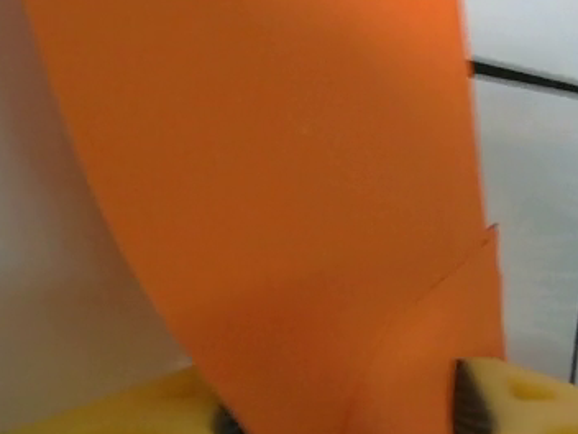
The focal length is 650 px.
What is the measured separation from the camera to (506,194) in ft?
0.531

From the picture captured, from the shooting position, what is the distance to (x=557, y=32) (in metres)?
0.164

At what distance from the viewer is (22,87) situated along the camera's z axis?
0.277 feet

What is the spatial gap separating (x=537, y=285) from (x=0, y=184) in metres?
0.145

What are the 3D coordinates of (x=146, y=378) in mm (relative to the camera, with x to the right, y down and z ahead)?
(-22, 25, 105)

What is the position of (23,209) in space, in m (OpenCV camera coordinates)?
(-0.034, -0.001, 0.088)

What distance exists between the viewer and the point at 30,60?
8.5cm

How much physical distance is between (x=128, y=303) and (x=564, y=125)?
5.17 inches

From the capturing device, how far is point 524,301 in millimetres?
178

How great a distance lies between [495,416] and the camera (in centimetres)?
7.5

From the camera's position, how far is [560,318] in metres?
0.194

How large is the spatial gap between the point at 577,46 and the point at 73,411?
157 millimetres

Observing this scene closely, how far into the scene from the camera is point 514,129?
159mm

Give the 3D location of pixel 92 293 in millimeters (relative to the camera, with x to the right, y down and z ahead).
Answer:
(-28, 11, 97)

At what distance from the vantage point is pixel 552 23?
16.2 centimetres
